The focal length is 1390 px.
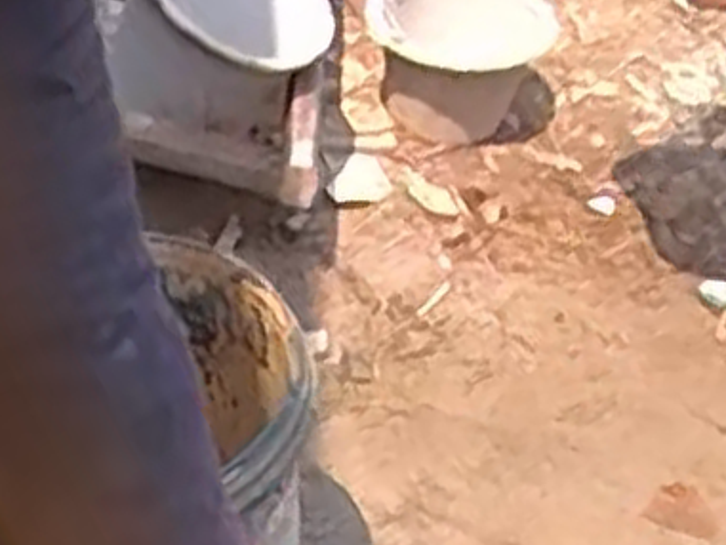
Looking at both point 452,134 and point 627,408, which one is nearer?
point 627,408

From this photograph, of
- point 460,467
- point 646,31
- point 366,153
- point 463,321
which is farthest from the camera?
point 646,31

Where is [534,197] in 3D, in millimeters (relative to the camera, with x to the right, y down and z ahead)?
(222, -97, 1820)

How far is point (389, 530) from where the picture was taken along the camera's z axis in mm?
1341

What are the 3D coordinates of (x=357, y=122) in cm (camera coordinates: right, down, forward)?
(-0.8, -20.4, 192.0)

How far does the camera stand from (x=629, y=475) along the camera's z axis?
1421 mm

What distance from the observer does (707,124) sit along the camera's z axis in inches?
77.85

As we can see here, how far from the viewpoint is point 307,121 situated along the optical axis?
5.259 ft

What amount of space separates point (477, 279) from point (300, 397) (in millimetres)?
720

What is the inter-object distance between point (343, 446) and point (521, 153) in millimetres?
638

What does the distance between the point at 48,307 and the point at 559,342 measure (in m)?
1.17

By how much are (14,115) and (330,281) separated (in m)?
1.19

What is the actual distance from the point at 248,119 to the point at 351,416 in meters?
0.50

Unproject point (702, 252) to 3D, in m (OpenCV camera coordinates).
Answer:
(0.423, -0.024, 1.753)

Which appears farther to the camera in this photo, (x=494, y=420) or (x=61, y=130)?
(x=494, y=420)

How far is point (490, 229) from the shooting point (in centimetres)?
175.9

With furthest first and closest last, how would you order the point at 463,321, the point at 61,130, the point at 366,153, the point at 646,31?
1. the point at 646,31
2. the point at 366,153
3. the point at 463,321
4. the point at 61,130

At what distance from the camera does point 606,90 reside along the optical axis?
6.665 ft

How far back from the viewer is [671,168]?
189.6cm

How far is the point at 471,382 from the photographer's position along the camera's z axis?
1524mm

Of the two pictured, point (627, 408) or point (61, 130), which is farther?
point (627, 408)

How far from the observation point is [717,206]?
183.9 centimetres

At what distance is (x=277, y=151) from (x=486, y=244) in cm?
29.0
